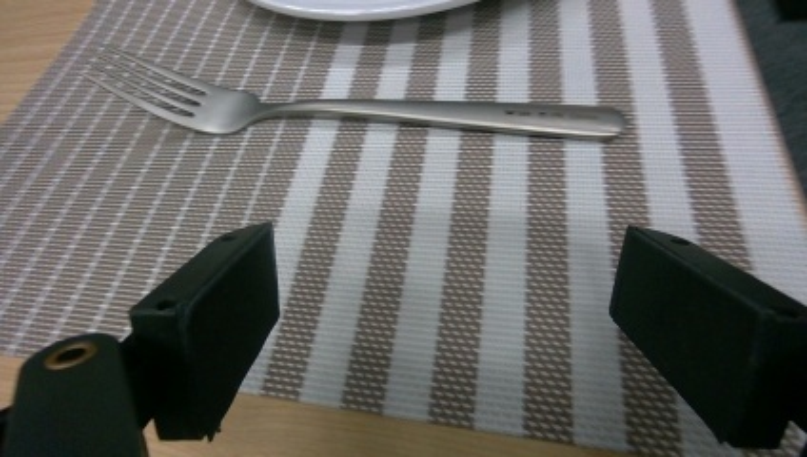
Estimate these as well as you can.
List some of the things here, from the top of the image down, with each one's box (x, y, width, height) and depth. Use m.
1. striped woven placemat: [0, 0, 807, 455], 0.119 m
2. silver metal fork: [84, 48, 542, 93], 0.174 m

